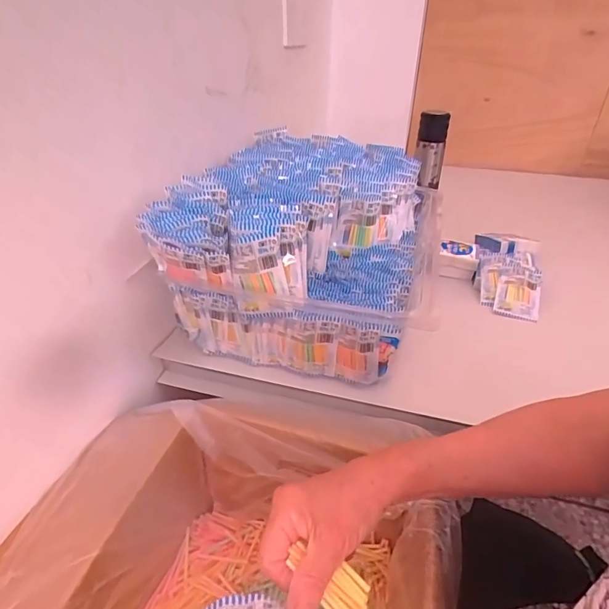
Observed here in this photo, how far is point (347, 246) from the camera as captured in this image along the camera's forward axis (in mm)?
602

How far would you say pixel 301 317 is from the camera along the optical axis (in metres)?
0.474

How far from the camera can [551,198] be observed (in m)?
1.369

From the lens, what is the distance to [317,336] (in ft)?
1.597

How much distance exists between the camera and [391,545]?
1.586 feet

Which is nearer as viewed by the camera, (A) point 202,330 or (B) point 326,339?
(B) point 326,339

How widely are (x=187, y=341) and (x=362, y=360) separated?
0.235 metres

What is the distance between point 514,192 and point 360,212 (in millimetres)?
1044

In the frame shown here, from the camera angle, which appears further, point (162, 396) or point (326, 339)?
point (162, 396)

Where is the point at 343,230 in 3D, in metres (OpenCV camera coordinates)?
(0.054, -0.104, 0.590)

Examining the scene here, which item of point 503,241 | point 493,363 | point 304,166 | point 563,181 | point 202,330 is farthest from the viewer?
point 563,181

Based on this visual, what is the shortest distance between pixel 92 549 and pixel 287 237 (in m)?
0.327

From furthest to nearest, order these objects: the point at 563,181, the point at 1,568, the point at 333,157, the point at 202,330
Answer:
1. the point at 563,181
2. the point at 333,157
3. the point at 202,330
4. the point at 1,568

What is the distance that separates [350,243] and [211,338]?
234 millimetres

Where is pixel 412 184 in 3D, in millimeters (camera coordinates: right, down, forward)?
(168, -186, 654)

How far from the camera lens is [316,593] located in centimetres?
27.5

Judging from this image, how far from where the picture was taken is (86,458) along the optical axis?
0.453m

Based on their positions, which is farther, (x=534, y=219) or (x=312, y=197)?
(x=534, y=219)

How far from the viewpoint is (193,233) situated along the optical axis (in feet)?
1.430

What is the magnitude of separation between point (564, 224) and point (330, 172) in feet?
3.392

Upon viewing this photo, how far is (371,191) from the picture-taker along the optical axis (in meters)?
0.597

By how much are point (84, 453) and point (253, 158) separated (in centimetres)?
45.7

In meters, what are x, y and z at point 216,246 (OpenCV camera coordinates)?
(-0.091, -0.060, 0.436)
